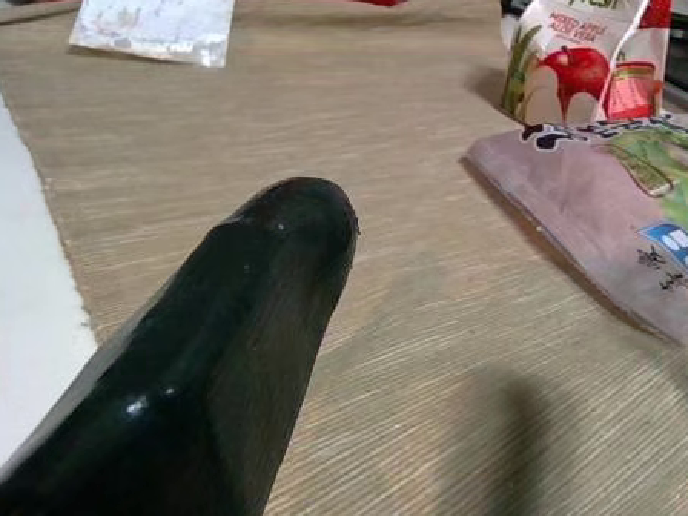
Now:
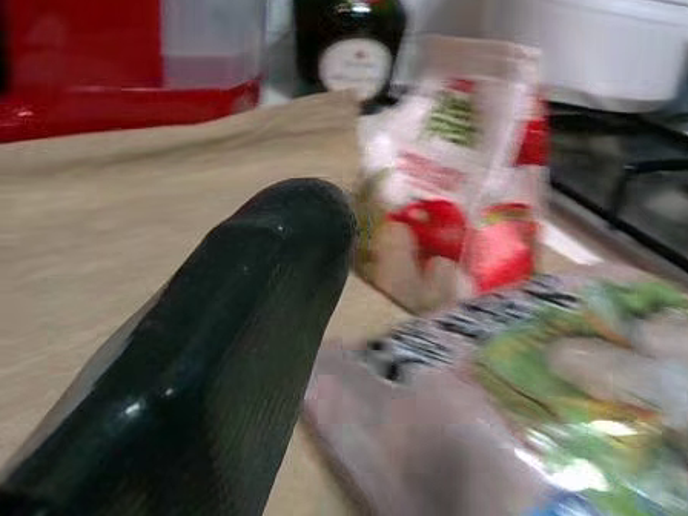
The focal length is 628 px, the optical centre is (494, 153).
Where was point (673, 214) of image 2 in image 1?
out of view
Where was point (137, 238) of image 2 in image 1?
[339, 73]
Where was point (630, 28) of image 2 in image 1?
out of view
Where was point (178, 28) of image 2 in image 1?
out of view
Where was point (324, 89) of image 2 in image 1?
out of view
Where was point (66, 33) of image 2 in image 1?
out of view
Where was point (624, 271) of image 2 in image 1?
out of view
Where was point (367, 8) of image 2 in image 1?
out of view
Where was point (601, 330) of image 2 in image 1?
out of view
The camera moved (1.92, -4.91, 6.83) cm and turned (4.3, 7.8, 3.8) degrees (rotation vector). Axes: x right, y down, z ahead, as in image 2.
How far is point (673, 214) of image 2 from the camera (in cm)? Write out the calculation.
Match in image 1: out of view, so can't triangulate
Depth by eye ≈ 39.7 cm
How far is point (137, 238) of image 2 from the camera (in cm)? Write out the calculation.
Match in image 1: (339, 73)
Lens distortion: small
Without the rotation = (339, 73) rotated by (-4.3, -7.8, -3.8) degrees = (242, 132)
Shift in y = 132 - 238 = -106 px
Pixels from centre = 132 - 153 = -21 px
Depth = (focal length * move down - pixels from centre * move ahead) / shift = (628 * (-4.91) - (-21) * 6.83) / (-106) = (-3083.48 - (-143.43)) / (-106) = -2940.05 / (-106) = 27.7 cm
